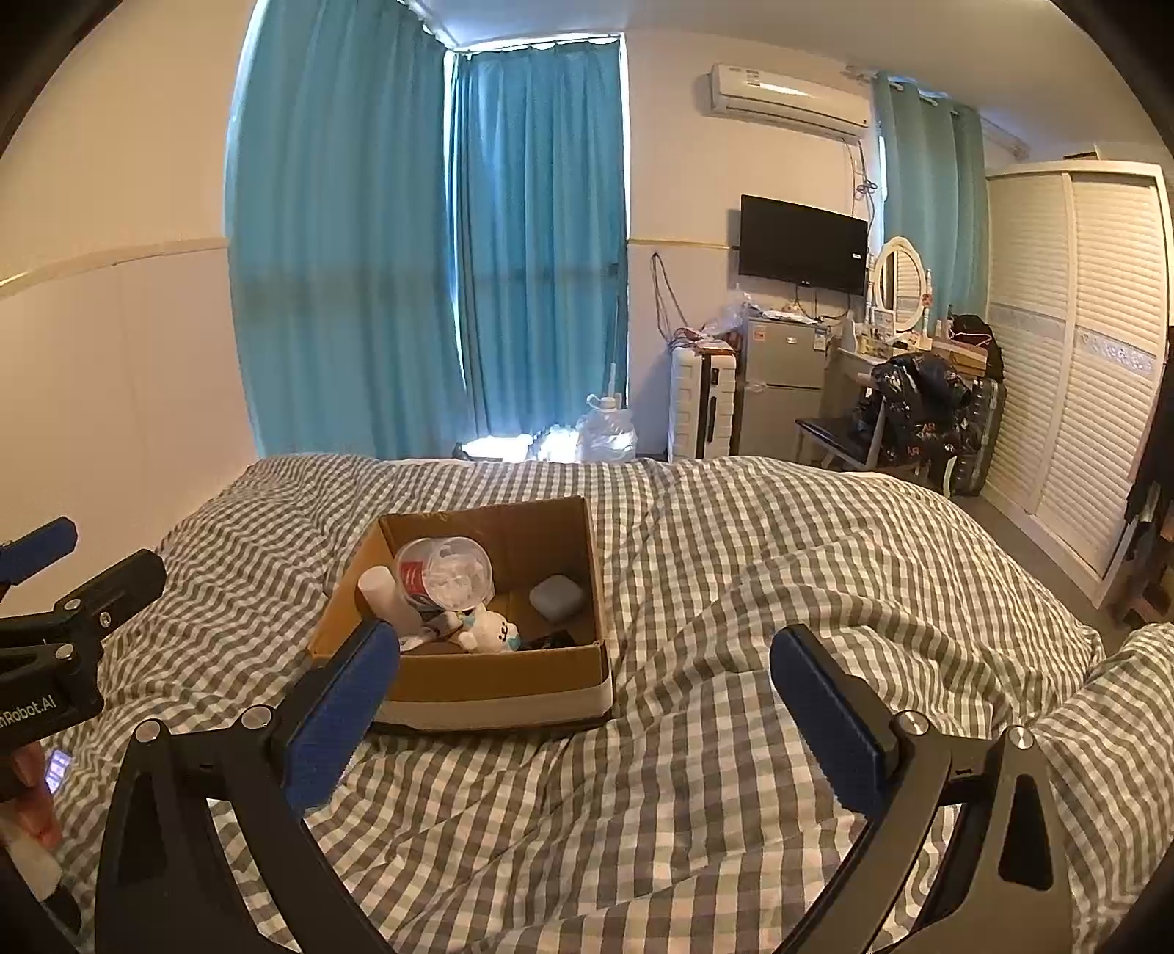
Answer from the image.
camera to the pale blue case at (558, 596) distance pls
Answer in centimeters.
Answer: 44
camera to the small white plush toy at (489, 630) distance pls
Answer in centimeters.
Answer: 36
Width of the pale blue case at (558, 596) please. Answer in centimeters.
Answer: 5
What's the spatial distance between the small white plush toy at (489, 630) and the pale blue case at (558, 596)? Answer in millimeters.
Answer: 95
